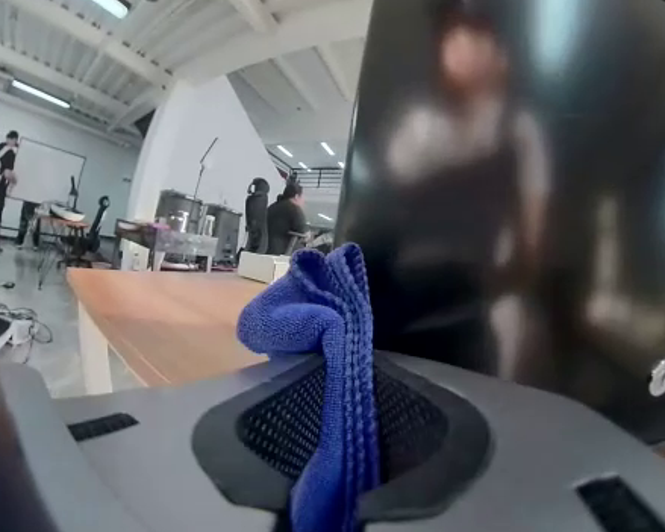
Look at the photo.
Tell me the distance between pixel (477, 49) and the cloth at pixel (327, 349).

roughly 0.201 m

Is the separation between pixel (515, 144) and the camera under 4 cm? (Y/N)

N

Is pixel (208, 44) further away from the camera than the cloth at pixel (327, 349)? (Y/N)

Y

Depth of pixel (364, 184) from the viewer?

roughly 0.130 m

